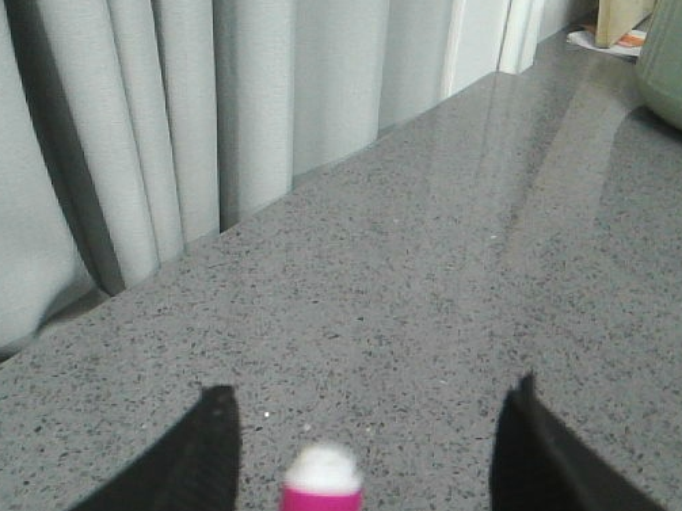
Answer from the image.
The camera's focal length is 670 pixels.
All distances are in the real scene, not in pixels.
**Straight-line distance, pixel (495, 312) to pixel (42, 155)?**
24.3 cm

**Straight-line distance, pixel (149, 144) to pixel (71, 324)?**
9.7 cm

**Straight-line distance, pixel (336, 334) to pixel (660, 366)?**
16.6 cm

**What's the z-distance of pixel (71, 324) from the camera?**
33.6 cm

